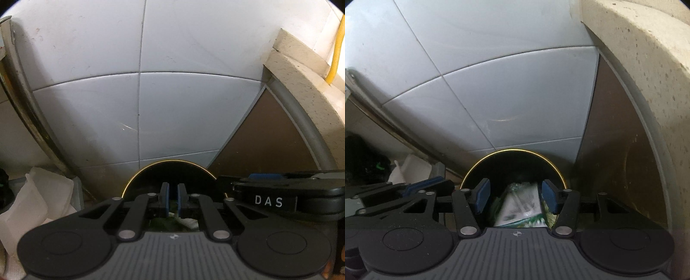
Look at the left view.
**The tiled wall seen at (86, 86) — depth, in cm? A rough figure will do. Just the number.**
19

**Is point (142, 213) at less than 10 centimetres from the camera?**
Yep

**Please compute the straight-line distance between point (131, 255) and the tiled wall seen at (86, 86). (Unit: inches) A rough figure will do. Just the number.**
9

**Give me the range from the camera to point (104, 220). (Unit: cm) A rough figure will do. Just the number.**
7

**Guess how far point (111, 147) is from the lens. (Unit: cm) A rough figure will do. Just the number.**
32

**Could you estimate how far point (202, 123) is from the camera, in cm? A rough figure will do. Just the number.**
33

